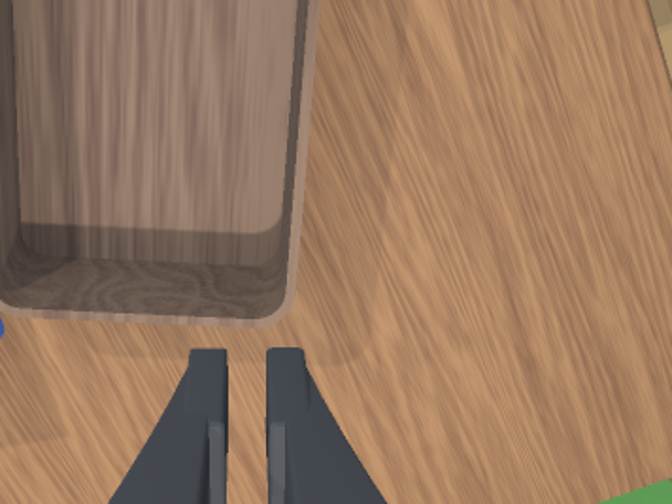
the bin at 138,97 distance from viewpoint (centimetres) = 34.4
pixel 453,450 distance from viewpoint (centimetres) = 43.3
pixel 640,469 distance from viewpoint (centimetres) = 44.8
